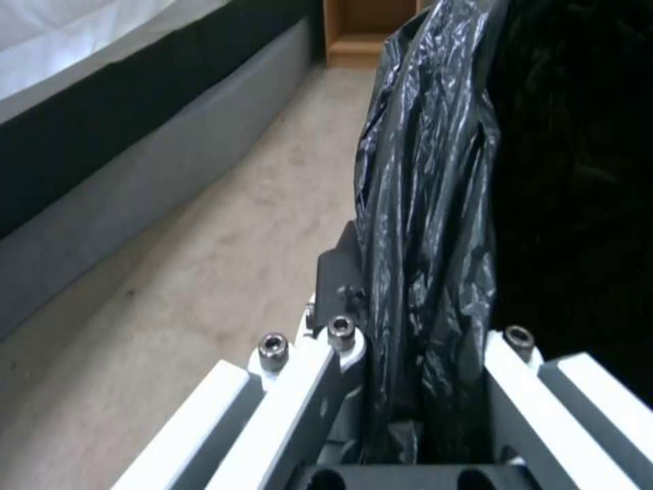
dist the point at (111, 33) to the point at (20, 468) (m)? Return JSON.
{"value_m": 0.519}

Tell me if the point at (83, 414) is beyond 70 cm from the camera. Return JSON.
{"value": false}

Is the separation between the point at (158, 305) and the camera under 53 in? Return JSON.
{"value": true}

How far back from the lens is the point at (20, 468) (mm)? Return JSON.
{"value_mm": 461}

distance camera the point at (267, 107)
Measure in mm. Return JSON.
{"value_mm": 1084}

